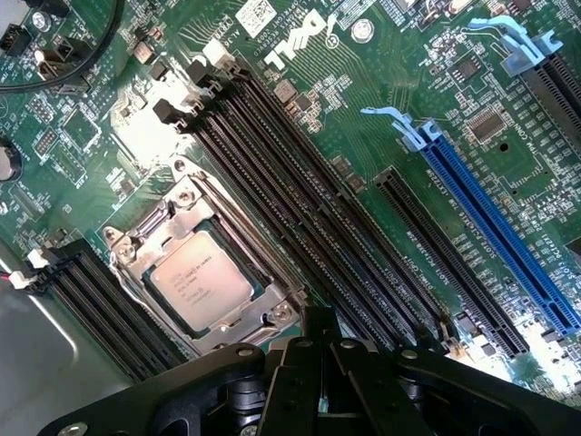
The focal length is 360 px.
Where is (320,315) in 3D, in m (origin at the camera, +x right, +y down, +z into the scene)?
(0.012, 0.037, 0.141)

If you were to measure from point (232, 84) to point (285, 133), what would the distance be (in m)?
0.03

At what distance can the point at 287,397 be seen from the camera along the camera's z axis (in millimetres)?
80

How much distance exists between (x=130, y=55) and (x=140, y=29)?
0.040 ft

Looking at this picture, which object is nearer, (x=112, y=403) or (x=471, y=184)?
(x=112, y=403)

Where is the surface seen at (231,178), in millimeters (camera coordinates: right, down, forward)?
(-25, -19, 154)

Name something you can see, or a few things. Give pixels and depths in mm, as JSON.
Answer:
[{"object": "green motherboard", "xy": [363, 136], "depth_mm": 142}]

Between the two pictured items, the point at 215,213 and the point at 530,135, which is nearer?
the point at 530,135

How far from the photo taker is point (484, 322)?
13.9 centimetres

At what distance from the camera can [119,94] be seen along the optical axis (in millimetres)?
161

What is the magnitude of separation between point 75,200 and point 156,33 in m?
0.09

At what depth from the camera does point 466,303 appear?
15.0cm

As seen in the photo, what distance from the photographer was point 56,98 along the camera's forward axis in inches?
6.67

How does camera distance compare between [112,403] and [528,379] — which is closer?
[112,403]

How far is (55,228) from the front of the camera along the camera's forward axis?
0.19 metres

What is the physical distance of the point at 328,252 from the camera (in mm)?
154

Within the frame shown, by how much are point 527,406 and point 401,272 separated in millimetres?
76

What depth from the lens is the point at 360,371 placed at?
0.09 meters
